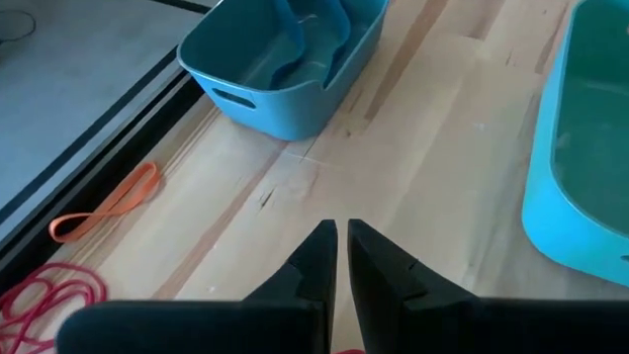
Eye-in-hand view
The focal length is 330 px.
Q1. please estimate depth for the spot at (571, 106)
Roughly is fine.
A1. Roughly 21cm.

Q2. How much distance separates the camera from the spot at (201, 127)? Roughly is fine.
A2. Roughly 25cm.

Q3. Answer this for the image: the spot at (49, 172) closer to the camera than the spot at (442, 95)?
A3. No.

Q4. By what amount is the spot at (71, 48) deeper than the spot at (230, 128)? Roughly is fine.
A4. Roughly 169cm.

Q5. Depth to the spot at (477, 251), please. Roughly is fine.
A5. Roughly 18cm.

